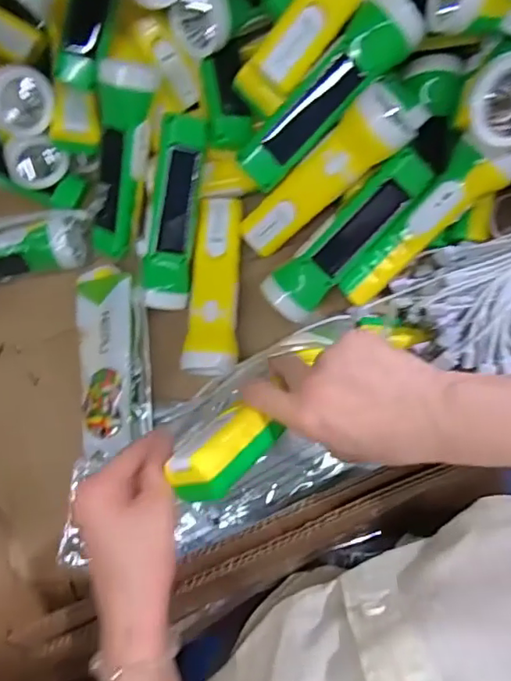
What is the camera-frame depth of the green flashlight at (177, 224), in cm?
50.3
